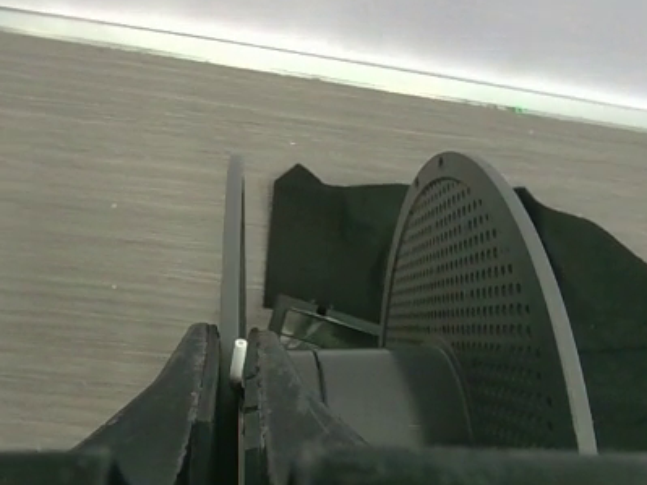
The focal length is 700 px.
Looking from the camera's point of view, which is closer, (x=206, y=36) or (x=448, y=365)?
(x=448, y=365)

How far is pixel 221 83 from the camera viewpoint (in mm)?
657

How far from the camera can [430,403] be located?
190 mm

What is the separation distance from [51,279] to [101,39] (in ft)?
0.78

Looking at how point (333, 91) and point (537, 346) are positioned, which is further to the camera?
point (333, 91)

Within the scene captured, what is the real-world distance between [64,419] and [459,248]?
0.43 m

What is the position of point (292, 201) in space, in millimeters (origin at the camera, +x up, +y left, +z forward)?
(35, 29, 614)

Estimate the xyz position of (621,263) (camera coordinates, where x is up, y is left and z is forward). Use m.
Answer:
(-0.019, -0.262, 0.655)

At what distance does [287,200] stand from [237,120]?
0.10m

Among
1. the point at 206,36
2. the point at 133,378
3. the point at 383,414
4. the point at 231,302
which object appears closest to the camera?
the point at 231,302

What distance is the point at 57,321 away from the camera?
549 millimetres

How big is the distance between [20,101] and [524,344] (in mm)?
564

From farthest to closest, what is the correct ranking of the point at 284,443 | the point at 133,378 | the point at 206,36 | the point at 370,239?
1. the point at 206,36
2. the point at 370,239
3. the point at 133,378
4. the point at 284,443

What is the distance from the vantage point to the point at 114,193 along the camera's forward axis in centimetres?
59.6

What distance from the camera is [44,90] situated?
61.0 centimetres

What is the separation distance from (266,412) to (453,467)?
64 mm

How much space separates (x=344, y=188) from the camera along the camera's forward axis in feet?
2.01

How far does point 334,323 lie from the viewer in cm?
56.8

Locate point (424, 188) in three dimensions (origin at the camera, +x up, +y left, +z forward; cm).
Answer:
(1.6, -3.0, 21.8)

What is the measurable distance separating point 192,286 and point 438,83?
32.3cm

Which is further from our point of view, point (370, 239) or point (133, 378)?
point (370, 239)

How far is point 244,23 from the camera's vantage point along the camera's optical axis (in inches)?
25.84

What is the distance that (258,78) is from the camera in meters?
0.67
